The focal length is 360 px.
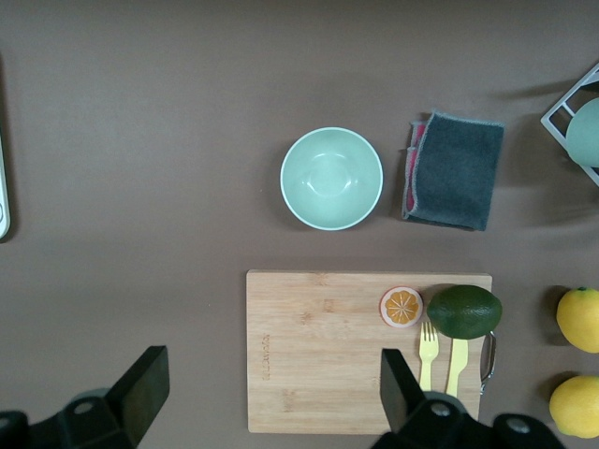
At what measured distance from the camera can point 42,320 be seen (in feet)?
1.66

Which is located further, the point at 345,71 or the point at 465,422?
the point at 345,71

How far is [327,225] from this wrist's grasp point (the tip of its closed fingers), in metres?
0.28

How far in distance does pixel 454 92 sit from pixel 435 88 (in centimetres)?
2.5

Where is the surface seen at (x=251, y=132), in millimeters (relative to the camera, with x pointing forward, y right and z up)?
(467, -65, 121)

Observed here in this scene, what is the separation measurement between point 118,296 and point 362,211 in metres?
0.35

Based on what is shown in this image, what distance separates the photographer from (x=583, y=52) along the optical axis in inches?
17.78

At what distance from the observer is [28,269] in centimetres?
49.4

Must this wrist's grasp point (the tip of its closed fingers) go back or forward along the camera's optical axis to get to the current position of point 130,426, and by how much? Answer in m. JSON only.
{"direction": "back", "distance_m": 0.048}

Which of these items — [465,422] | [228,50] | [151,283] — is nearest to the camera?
[465,422]

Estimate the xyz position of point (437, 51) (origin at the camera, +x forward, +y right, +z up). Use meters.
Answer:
(0.452, 0.171, 0.219)

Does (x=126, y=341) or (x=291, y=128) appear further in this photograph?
(x=126, y=341)

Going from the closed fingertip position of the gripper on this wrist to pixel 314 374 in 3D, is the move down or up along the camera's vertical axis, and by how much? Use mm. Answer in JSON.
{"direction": "down", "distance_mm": 147}

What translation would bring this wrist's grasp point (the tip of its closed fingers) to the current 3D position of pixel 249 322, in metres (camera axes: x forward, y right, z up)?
(0.328, -0.060, -0.071)

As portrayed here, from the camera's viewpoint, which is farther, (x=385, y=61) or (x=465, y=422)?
(x=385, y=61)

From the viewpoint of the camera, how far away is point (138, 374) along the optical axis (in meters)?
0.12

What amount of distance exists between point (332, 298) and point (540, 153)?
332 mm

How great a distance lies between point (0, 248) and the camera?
0.49 m

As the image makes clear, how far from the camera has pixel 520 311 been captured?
50.0cm

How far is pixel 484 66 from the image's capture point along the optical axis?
45.4 centimetres

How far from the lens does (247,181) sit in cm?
47.6

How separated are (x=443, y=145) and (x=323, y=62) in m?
0.18

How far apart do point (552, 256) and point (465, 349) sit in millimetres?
173

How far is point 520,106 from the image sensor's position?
18.14 inches

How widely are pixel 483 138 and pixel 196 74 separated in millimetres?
372

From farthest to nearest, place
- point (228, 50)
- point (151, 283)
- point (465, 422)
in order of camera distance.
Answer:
1. point (151, 283)
2. point (228, 50)
3. point (465, 422)

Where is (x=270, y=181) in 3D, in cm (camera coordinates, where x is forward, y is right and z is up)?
(47.6, -4.2, 5.8)
